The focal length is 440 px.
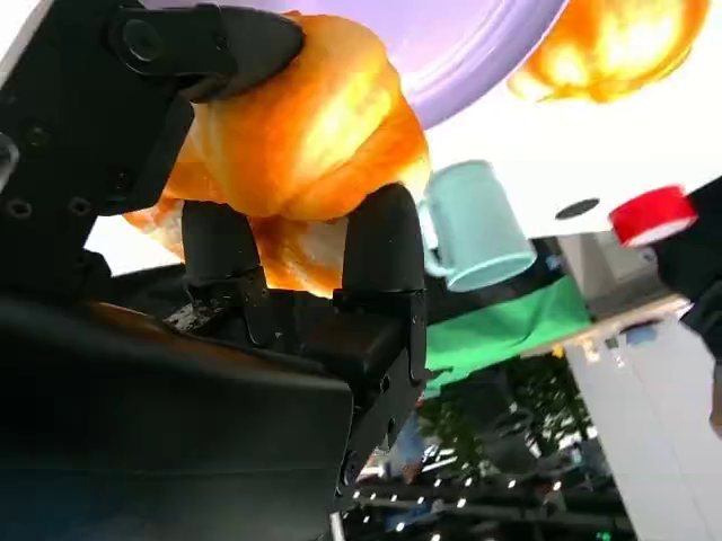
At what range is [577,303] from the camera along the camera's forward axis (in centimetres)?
102.1

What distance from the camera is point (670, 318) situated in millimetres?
1891

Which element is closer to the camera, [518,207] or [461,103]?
[461,103]

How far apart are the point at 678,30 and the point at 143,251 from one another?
395 mm

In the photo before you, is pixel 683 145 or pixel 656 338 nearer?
pixel 683 145

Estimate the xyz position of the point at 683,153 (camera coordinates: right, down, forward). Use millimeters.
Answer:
(349, -132, 475)

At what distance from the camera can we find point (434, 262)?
1.151 ft

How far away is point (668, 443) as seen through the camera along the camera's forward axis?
77.02 inches

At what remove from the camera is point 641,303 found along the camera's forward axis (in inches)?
69.19

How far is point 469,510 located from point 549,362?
1226 mm

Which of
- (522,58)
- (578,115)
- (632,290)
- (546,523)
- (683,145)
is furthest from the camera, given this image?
(546,523)

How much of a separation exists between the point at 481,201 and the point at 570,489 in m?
3.38

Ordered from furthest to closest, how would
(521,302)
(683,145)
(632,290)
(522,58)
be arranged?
(632,290) → (521,302) → (683,145) → (522,58)

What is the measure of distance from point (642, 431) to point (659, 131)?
84.09 inches

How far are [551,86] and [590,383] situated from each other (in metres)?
2.42

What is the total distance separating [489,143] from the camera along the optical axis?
0.36m

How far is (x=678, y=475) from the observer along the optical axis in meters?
1.93

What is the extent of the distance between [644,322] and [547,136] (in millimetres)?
1969

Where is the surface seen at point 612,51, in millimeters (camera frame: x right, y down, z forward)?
(128, -114, 223)

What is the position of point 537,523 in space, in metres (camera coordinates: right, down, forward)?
(1.229, 1.739, 3.053)

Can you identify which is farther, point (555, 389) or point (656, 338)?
point (555, 389)

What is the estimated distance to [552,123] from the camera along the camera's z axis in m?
0.35

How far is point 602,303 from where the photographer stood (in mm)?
1894
